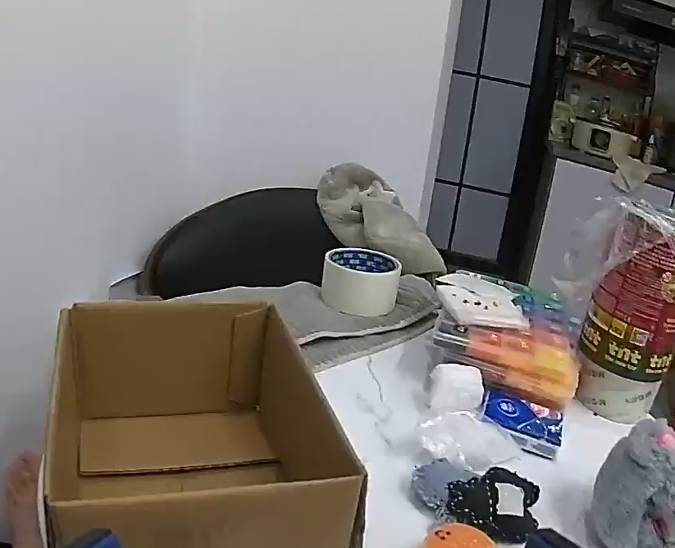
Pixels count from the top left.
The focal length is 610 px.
Which is farther out, point 179,504 or point 225,115? Answer in a sentence. It would be point 225,115.
I want to know how far point 172,467 is from the camera. Tell me briefly. 39.0 cm or so.
Is point 253,318 or point 228,157 the nearer one? Answer in a sentence. Point 253,318 is in front.
Guess how far point 541,496 is from the lens. Tell me briefly. Estimated at 42.5 cm.
Quick one: depth of point 97,402? Tell me briefly. Estimated at 42.2 cm.
How much distance lies between point 253,318 and point 225,115, point to point? Answer in a sentence. My estimate is 80.5 cm.
